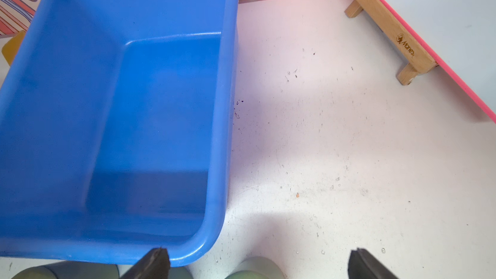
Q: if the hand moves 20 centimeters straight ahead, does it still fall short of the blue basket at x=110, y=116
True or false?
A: True
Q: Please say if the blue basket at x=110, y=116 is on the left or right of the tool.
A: Left
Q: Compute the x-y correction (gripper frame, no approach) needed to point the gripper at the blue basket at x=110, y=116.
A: 29.1 centimeters to the left, 3.3 centimeters down
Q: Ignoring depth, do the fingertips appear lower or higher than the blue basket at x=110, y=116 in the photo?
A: Lower
